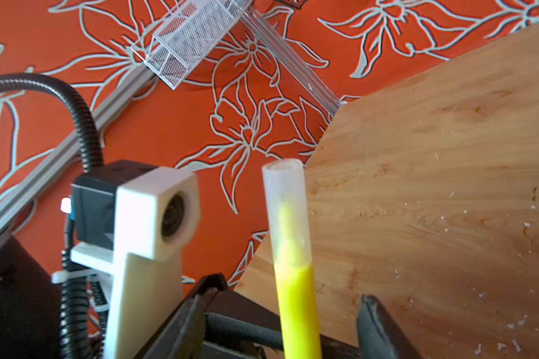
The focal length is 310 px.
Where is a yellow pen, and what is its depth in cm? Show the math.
Location: (284, 173)
Edge pixels: (274, 271), (312, 268)
Apparent size = √((312 - 274)² + (271 - 268)²) = 38 px
Physical size ≈ 1.5 cm
Depth = focal length · physical size / apparent size = 310 · 1.5 / 38 = 12.2 cm
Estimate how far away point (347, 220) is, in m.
0.508
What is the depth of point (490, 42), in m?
0.562
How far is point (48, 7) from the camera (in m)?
0.631
